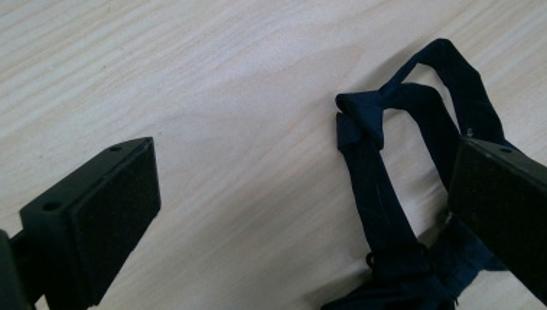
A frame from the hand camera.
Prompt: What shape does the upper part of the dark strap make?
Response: A narrow, open loop

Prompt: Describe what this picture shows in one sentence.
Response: A dark navy fabric strap lies looped on a pale wood-grain surface, with the black jaws of a gripper at the left and right edges.

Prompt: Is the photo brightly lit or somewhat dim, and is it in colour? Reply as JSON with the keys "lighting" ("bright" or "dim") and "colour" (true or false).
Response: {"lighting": "dim", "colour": true}

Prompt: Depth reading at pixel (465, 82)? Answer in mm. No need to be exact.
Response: 125 mm.

